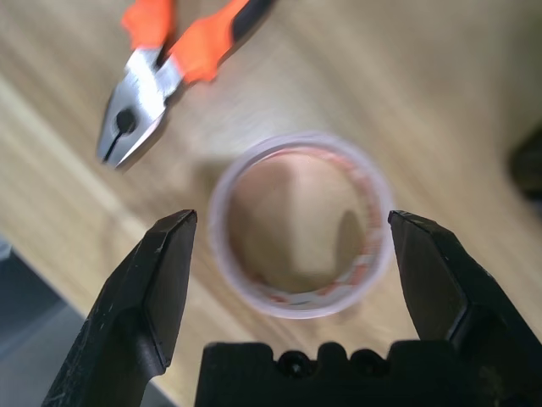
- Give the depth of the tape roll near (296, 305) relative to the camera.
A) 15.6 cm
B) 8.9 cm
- A) 15.6 cm
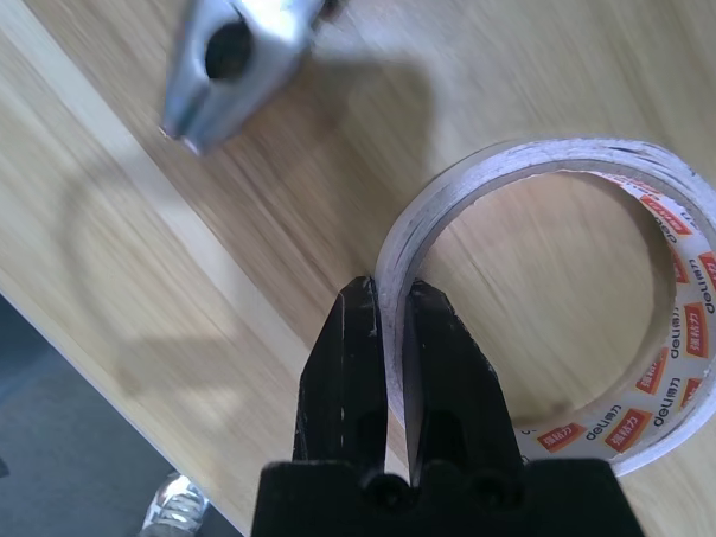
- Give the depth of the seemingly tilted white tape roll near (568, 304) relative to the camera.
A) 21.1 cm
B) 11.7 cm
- B) 11.7 cm
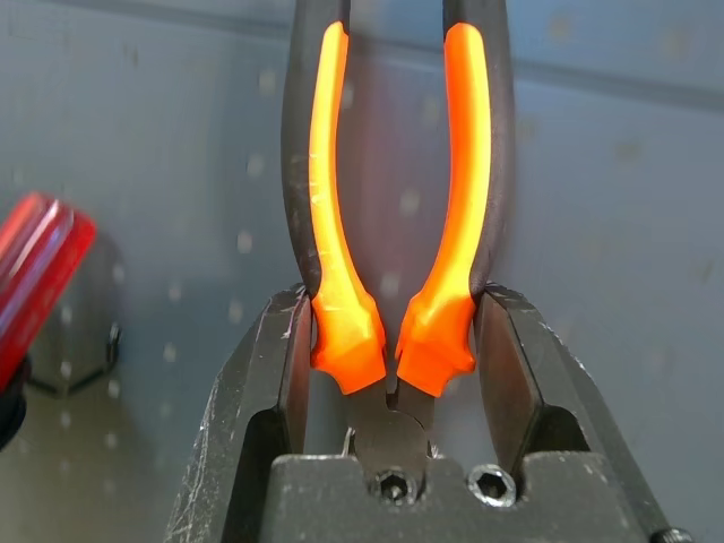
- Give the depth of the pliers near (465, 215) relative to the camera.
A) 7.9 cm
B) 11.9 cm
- B) 11.9 cm
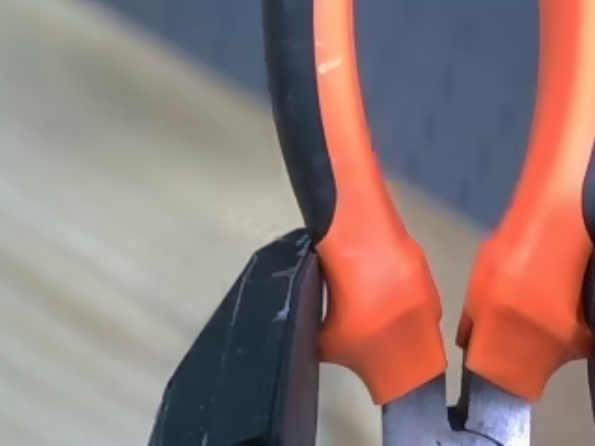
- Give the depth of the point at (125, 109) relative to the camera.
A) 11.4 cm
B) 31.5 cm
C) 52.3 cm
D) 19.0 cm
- B) 31.5 cm
